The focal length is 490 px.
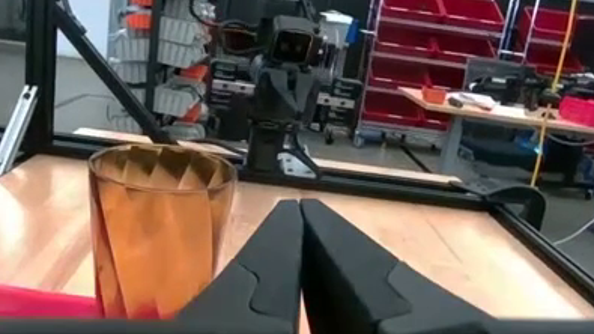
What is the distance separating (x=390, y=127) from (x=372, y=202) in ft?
12.888

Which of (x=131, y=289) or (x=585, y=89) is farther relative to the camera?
(x=585, y=89)

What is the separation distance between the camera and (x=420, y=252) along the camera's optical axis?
622 mm

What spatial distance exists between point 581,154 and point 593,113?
134.8 centimetres

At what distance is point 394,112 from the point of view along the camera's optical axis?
4.610 metres

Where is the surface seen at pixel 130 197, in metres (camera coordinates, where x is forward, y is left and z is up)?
(0.252, 0.088, -0.016)

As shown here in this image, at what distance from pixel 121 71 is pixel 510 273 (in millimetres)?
2712

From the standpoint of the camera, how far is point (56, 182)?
2.109ft

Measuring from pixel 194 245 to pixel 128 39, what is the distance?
2799 millimetres

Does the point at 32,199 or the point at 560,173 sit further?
the point at 560,173

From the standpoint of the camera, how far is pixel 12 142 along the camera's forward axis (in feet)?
2.190

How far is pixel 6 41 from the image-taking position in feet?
16.132

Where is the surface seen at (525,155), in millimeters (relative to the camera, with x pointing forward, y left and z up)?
(3351, -1491, 81)

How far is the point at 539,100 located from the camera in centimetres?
284.8

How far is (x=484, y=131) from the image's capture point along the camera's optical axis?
3297 mm

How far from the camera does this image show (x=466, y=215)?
0.779 meters

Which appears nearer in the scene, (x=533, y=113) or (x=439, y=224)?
(x=439, y=224)

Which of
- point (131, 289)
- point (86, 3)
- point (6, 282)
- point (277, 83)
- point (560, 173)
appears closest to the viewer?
point (131, 289)

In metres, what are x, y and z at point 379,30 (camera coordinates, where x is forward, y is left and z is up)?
(4.275, -0.712, 1.192)

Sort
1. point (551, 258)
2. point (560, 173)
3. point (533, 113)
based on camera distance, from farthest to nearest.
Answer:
point (560, 173) → point (533, 113) → point (551, 258)

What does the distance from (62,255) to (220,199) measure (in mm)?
287

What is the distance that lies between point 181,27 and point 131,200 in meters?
2.740

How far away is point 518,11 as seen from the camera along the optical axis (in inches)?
171.32
